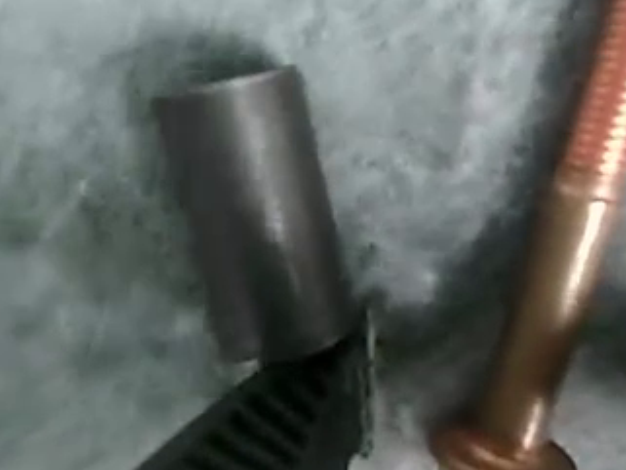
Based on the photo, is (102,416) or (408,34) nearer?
(408,34)

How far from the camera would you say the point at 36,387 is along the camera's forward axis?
0.132 metres

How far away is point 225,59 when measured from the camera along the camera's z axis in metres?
0.113

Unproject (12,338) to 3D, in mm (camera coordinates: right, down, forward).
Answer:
(-41, 14, 130)

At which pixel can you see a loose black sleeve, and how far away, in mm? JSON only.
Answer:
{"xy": [256, 213], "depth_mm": 107}

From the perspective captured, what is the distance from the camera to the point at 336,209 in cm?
11.7

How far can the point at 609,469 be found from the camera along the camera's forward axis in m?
0.124

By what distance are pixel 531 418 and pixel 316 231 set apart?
38 millimetres

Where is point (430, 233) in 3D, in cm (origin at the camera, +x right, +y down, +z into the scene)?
(1.6, 0.0, 11.6)

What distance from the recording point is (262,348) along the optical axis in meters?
0.112

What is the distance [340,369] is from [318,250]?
0.016 meters

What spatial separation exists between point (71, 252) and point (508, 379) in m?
0.061

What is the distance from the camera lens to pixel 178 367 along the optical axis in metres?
0.128

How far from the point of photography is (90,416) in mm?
132

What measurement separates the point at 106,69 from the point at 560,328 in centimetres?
6.7

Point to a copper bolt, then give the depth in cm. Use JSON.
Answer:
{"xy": [578, 233], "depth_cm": 10.8}

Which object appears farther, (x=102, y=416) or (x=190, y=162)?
(x=102, y=416)

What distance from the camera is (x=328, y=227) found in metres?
0.112
